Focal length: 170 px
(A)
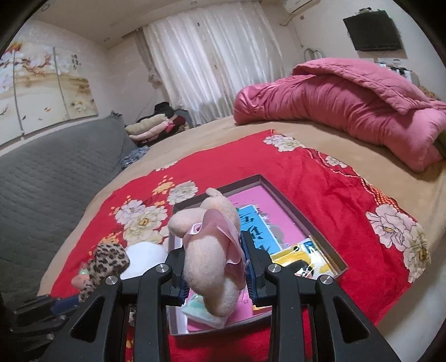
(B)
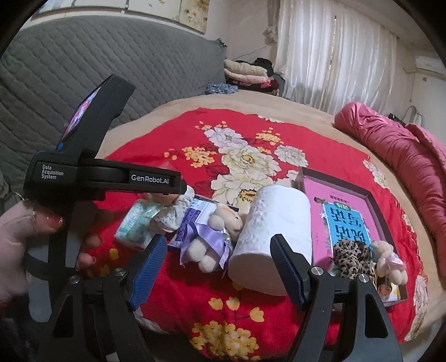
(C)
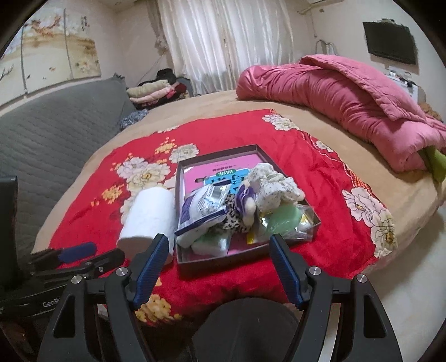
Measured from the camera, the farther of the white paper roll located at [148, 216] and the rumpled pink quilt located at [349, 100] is the rumpled pink quilt.
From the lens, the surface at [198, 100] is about 1.44 m away.
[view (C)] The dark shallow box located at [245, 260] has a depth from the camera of 0.24 m.
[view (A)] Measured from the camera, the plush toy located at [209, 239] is 0.08 m away.
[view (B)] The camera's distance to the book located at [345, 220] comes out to 0.28 m.
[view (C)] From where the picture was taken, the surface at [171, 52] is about 2.01 m away.
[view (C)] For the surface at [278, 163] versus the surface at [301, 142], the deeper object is the surface at [301, 142].
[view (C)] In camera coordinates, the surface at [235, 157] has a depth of 0.48 m.
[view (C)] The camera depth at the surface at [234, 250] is 0.26 m.
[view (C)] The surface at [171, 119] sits 1.04 m from the camera.
